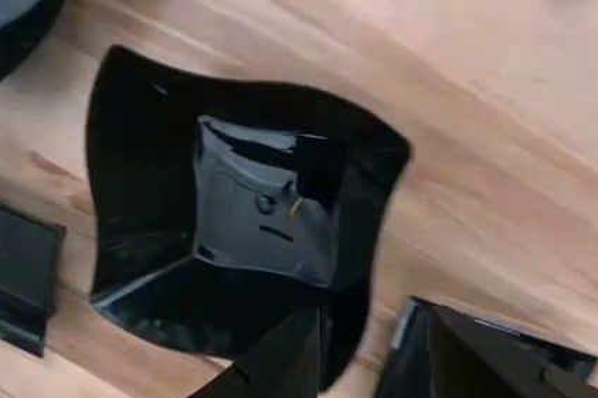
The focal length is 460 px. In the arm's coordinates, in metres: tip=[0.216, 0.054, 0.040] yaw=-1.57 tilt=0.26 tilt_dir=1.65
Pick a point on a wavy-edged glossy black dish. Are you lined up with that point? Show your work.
Wavy-edged glossy black dish: pixel (234, 221)
Going straight down, the gripper lands at: (404, 248)
Offset right in the picture ≈ -0.058 m
Offset up in the picture ≈ 0.007 m
Picture right, in the arm's axes = (cos(yaw), sin(yaw)) = (cos(-1.57), sin(-1.57)) = (0.001, -1.000)
Picture up, in the arm's axes = (-sin(yaw), cos(yaw)) = (1.000, 0.001)
Move = offset right * picture right + offset up * picture up = -0.058 * (0.001, -1.000) + 0.007 * (1.000, 0.001) = (0.007, 0.058) m
Goal = tip + move = (0.216, 0.054) + (0.007, 0.058) = (0.223, 0.112) m
Distance to move = sqrt(0.007^2 + 0.058^2) = 0.058 m
Lined up (within 0.02 m)? 0.058 >= 0.02, so no
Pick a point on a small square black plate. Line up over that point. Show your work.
Small square black plate: pixel (410, 374)
Going straight down, the gripper lands at: (404, 248)
Offset right in the picture ≈ 0.005 m
Offset up in the picture ≈ -0.049 m
Picture right, in the arm's axes = (cos(yaw), sin(yaw)) = (cos(-1.57), sin(-1.57)) = (0.001, -1.000)
Picture up, in the arm's axes = (-sin(yaw), cos(yaw)) = (1.000, 0.001)
Move = offset right * picture right + offset up * picture up = 0.005 * (0.001, -1.000) + (-0.049) * (1.000, 0.001) = (-0.049, -0.005) m
Goal = tip + move = (0.216, 0.054) + (-0.049, -0.005) = (0.167, 0.049) m
Distance to move = sqrt((-0.049)^2 + (-0.005)^2) = 0.049 m
Lined up to begin with (within 0.02 m)? 0.049 >= 0.02, so no
